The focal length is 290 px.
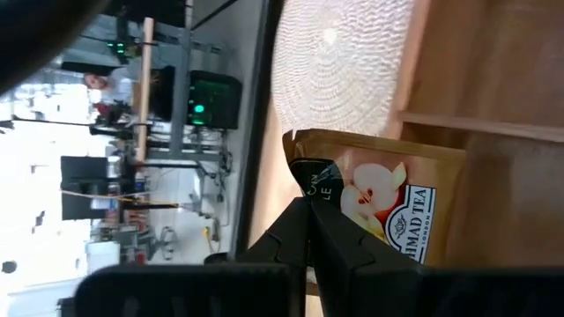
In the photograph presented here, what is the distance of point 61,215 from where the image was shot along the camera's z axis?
8.281 feet

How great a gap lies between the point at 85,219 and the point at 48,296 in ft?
6.543

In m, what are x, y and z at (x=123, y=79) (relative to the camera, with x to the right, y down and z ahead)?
(-1.580, -0.804, 2.800)

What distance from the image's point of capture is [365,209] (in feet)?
0.339

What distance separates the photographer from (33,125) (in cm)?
327.0

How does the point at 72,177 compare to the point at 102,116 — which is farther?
the point at 102,116

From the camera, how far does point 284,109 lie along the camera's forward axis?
291 mm

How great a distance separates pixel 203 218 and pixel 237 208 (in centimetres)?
305.4

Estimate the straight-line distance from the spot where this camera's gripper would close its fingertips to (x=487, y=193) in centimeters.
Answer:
8.4

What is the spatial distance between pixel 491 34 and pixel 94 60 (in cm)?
331.4

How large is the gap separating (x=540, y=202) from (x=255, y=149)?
272 millimetres

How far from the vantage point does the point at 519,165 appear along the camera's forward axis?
0.387 ft

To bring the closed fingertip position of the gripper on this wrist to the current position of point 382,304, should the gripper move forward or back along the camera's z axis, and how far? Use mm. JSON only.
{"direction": "back", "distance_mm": 64}

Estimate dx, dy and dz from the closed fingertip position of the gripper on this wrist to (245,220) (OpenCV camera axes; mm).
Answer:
(-59, 56, 253)

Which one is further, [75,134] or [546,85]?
[75,134]

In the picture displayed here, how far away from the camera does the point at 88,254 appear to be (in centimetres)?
383.2

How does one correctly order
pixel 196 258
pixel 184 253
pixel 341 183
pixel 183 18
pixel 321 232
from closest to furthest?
pixel 321 232 → pixel 341 183 → pixel 183 18 → pixel 196 258 → pixel 184 253

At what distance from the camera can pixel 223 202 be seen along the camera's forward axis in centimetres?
277.8

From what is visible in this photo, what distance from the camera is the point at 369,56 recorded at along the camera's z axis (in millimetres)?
192

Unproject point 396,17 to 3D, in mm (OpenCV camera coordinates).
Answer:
(69, -89, 174)

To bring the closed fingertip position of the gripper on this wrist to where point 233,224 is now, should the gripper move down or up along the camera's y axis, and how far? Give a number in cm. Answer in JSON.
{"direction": "down", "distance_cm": 6.4}

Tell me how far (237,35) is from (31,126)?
2710 mm

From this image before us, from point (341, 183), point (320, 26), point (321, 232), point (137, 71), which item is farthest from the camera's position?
point (137, 71)

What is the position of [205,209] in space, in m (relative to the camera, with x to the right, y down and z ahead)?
(-0.854, 0.527, 3.127)

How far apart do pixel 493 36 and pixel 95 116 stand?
3.656 m

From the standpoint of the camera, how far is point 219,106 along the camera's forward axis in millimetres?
2397

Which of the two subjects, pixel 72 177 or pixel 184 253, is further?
pixel 184 253
